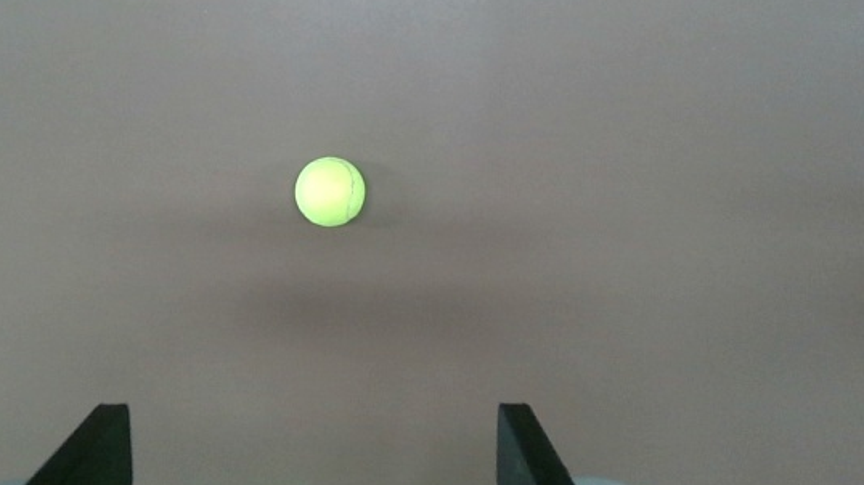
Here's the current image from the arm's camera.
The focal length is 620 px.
Along the approach vector, what's the offset from the TCP to the ball? Answer in cm. A rough figure will do. Answer: Approx. 41 centimeters.
